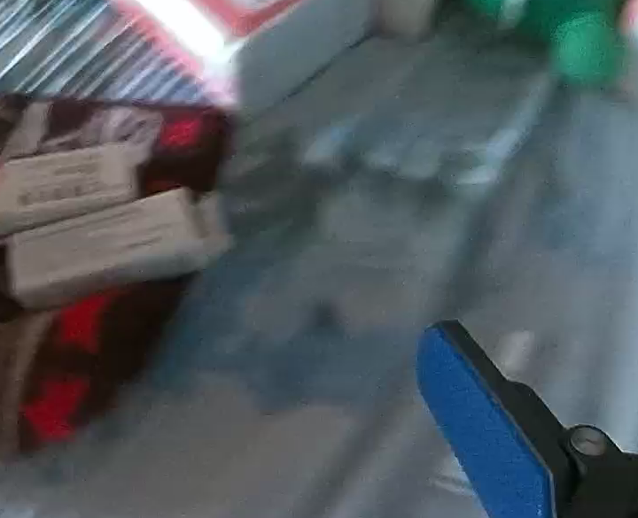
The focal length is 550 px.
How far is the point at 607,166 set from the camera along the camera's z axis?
0.778 ft

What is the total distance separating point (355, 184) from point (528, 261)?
0.082 m

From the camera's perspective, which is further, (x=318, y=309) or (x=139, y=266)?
(x=318, y=309)

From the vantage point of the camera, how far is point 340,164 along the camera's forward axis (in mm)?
235

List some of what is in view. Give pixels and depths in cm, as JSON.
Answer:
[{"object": "patterned pouch", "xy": [80, 358], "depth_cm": 16.6}]

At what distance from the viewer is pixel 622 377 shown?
0.201 m

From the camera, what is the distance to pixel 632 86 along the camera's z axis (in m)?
0.245

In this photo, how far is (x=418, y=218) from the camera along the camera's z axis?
226 mm

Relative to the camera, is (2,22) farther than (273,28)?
Yes

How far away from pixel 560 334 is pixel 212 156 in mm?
163

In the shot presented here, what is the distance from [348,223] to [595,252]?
11.2cm

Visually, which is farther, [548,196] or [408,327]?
[548,196]

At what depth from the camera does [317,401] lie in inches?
7.82

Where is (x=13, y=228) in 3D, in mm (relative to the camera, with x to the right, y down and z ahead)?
(-113, -9, 182)

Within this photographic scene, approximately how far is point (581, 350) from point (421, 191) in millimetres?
97

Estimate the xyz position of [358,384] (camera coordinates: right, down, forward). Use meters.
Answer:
(0.016, 0.047, 0.201)

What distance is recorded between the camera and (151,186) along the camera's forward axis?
0.204 meters

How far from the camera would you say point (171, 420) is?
7.65 inches
